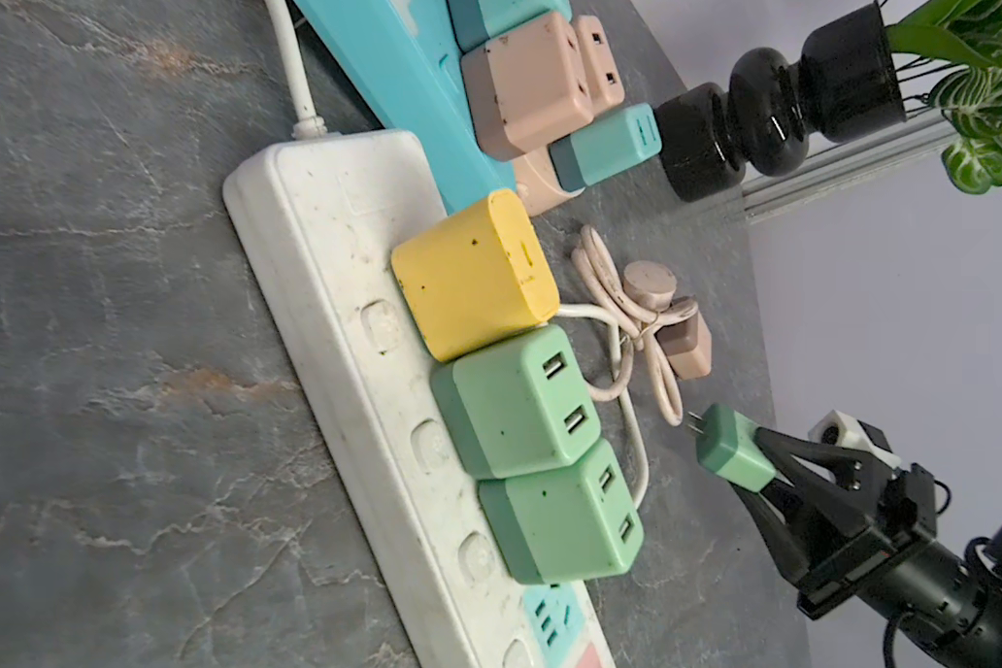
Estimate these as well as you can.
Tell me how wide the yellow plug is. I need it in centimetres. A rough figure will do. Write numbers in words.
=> Five centimetres.
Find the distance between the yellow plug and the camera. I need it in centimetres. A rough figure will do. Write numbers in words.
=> Twenty-one centimetres.
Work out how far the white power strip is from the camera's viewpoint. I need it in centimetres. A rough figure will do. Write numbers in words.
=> Twenty-one centimetres.
